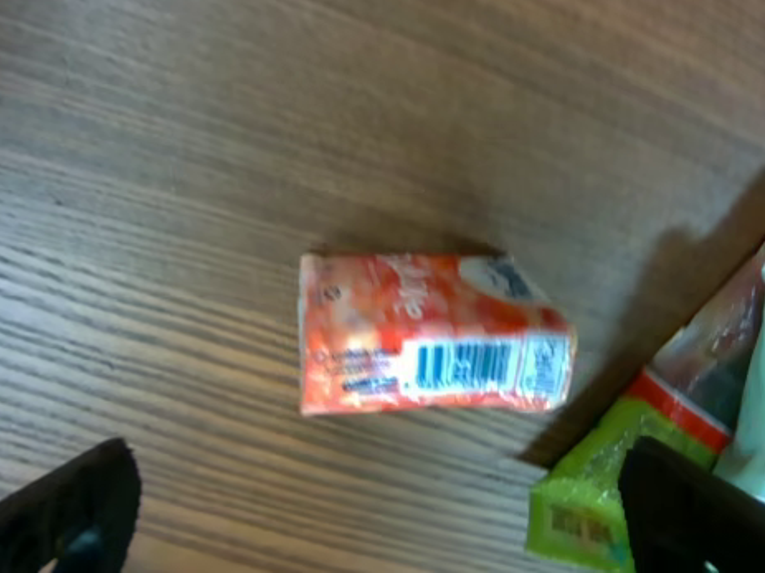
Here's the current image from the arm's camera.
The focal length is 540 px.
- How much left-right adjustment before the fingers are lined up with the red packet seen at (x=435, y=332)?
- right 0.5 inches
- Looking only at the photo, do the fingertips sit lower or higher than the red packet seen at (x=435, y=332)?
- lower
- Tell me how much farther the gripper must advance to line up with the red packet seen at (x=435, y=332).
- approx. 1.7 inches
